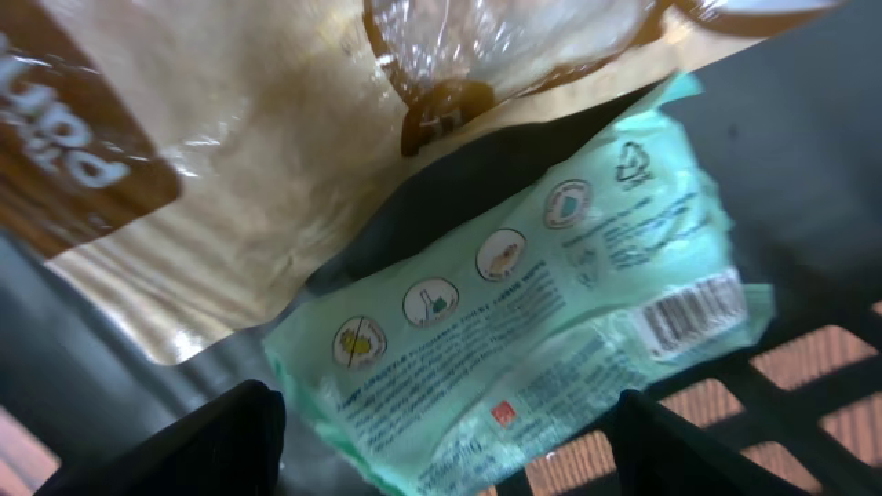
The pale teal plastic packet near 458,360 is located 0.8 in from the end effector's fingertips.
